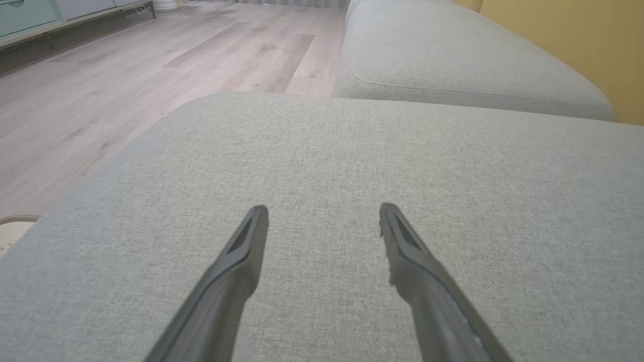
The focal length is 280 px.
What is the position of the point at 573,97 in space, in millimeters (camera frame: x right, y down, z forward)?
(483, -162, 530)

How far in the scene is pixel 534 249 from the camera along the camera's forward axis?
0.186 m

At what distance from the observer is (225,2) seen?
3.335 meters

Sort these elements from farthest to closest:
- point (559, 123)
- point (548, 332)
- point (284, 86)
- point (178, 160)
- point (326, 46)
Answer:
point (326, 46) → point (284, 86) → point (559, 123) → point (178, 160) → point (548, 332)

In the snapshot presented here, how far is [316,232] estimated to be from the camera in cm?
19.8

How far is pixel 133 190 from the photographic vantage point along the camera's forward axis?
23.9 cm

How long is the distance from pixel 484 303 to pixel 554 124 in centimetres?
29.5

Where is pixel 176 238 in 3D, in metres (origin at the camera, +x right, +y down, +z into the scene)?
(-0.101, 0.040, 0.196)

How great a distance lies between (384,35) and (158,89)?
109.6cm

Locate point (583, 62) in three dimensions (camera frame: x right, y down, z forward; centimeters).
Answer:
(64.4, -29.2, 67.6)

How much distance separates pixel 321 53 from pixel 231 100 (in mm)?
1602

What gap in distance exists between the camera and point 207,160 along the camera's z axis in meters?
0.267

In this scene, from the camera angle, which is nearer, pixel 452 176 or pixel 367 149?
pixel 452 176

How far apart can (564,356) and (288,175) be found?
0.695 feet

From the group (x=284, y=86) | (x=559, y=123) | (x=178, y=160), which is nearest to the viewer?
(x=178, y=160)

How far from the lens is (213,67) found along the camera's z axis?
1567 millimetres

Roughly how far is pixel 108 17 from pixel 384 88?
3129 millimetres

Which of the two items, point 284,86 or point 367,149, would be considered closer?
point 367,149

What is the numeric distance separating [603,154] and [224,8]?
139.61 inches

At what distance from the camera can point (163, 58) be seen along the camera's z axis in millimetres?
1663

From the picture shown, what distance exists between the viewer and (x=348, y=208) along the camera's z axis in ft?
0.705

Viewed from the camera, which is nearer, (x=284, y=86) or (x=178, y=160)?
(x=178, y=160)

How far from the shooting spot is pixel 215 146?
287 mm
